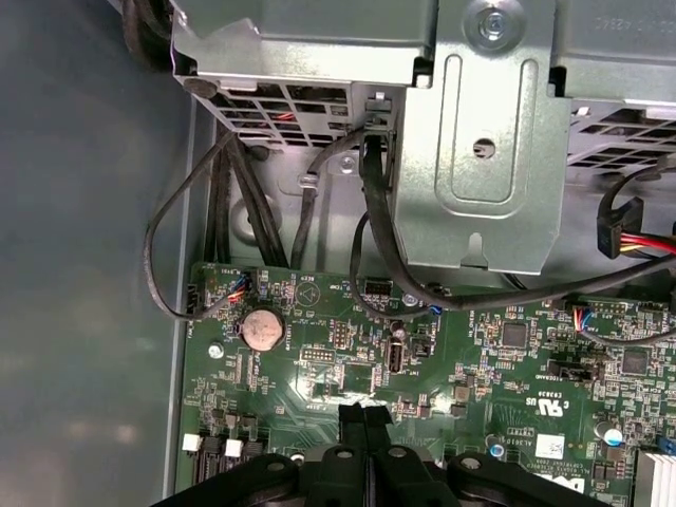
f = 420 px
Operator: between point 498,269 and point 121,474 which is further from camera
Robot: point 121,474
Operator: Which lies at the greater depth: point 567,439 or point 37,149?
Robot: point 567,439
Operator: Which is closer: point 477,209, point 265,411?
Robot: point 477,209
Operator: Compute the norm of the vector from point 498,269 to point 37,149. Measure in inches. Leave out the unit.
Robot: 5.2
